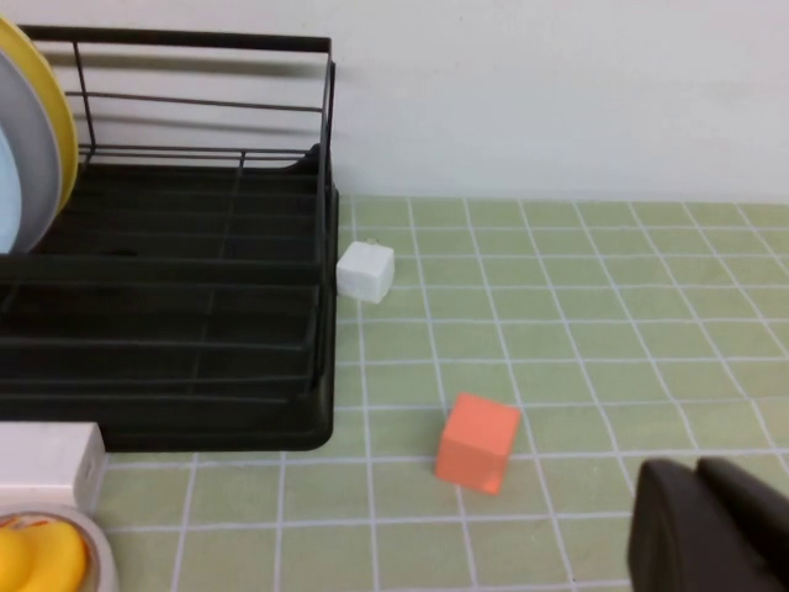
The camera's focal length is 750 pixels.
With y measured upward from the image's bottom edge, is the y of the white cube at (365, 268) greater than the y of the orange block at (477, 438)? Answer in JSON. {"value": "yes"}
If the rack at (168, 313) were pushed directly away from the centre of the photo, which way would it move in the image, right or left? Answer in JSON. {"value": "left"}
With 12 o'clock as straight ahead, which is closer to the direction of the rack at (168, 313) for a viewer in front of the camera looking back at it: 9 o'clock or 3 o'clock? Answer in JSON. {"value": "3 o'clock"}
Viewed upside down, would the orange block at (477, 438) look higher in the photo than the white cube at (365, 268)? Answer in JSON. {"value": "yes"}
